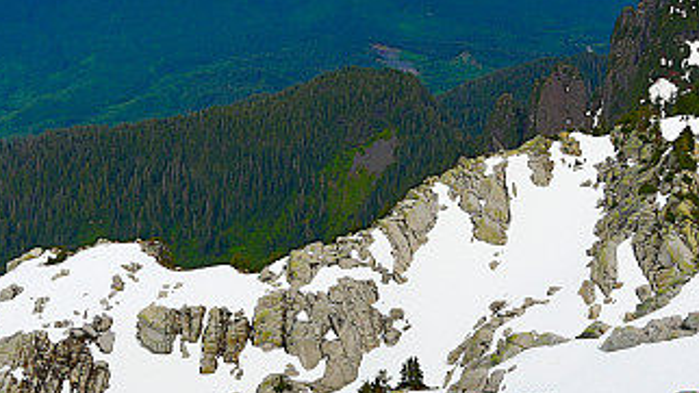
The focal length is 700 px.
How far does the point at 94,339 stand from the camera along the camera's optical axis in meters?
76.5

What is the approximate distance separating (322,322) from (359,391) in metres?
10.5

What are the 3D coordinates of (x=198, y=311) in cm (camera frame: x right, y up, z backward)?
(-1572, -1243, -8080)

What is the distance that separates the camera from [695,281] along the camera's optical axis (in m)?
49.1

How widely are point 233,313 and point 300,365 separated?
9860mm

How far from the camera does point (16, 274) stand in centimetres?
8456

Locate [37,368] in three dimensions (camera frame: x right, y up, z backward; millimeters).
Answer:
(-29114, -16265, -73177)

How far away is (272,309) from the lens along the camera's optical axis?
81.5m

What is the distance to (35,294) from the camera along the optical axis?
3145 inches

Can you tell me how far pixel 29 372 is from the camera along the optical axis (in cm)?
7236

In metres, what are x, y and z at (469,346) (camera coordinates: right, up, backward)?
(12.81, -15.07, -70.94)

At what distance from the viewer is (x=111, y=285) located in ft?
268

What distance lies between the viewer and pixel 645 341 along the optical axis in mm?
38712

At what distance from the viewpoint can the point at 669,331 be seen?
3831 cm
